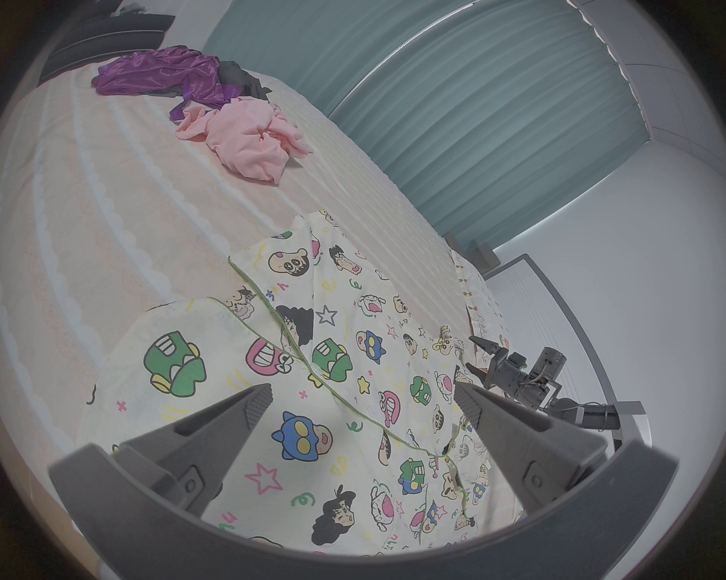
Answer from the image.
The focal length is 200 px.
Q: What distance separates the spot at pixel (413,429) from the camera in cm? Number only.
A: 23.9
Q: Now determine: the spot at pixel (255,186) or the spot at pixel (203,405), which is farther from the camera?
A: spot at pixel (255,186)
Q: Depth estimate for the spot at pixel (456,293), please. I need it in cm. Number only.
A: 78.4
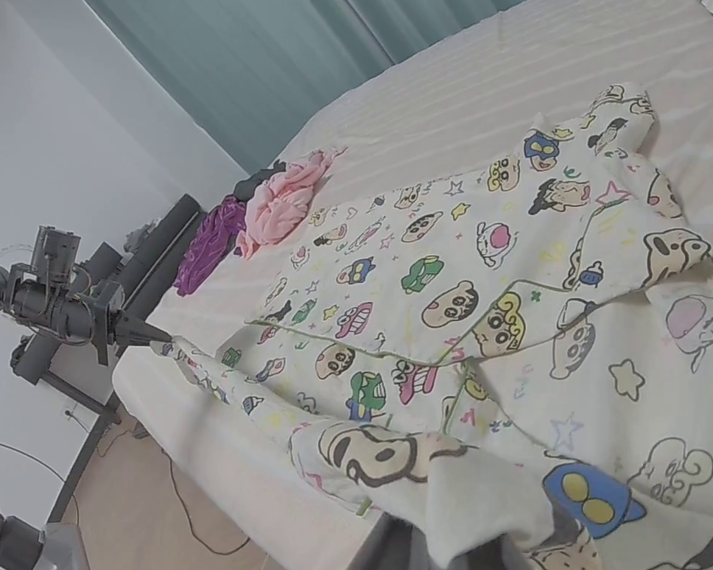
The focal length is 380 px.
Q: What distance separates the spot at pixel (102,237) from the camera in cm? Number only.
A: 249.0
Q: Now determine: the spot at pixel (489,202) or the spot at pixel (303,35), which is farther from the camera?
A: spot at pixel (303,35)
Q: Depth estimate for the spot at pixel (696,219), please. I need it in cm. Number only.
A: 19.4
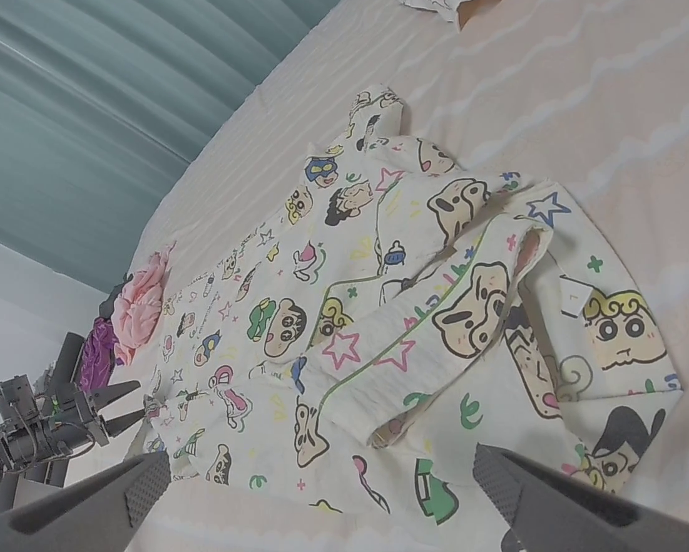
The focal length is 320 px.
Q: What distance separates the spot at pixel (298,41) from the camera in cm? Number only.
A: 128.6
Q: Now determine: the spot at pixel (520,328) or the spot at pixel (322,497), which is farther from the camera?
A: spot at pixel (322,497)
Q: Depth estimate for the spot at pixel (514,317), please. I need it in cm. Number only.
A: 14.5
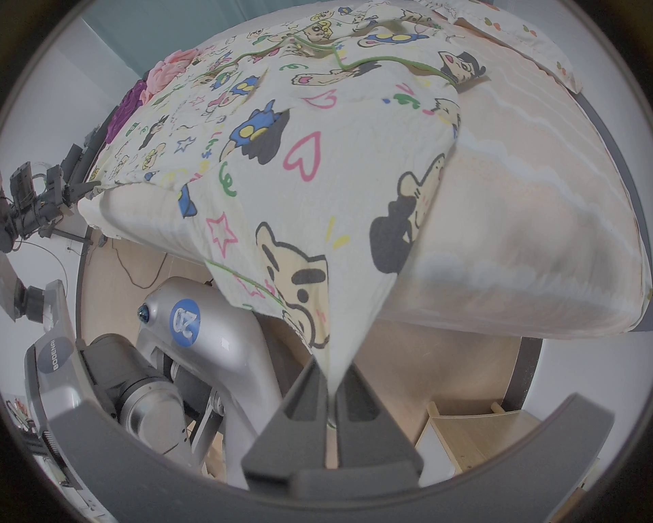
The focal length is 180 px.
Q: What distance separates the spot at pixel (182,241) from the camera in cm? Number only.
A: 13.0
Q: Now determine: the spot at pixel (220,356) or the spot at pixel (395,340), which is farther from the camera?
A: spot at pixel (395,340)
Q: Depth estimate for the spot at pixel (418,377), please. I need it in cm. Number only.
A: 40.9
